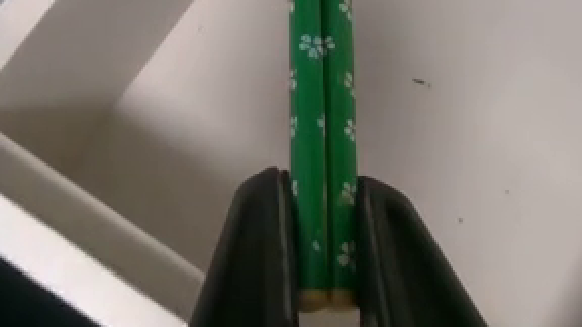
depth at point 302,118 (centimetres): 12
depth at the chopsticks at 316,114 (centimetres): 12
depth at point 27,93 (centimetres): 31
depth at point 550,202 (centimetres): 43
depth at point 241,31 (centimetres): 43
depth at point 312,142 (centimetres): 12
